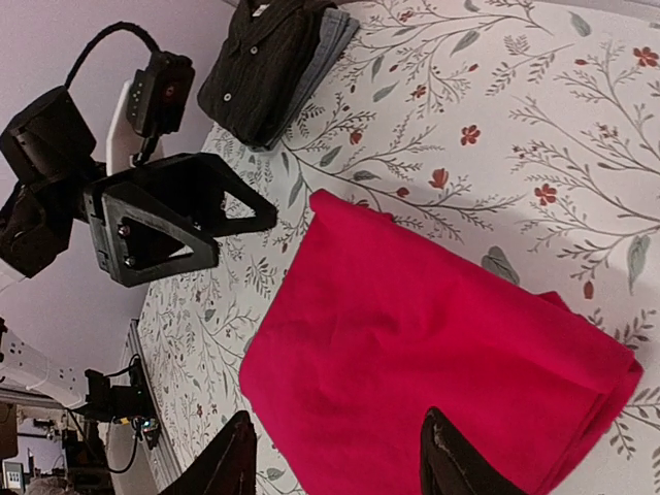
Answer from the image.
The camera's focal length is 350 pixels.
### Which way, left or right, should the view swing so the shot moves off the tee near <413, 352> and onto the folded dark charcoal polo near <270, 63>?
left

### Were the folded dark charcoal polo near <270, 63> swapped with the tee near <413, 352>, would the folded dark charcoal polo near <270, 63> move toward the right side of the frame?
yes

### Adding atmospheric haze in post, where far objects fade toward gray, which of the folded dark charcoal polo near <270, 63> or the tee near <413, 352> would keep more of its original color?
the tee

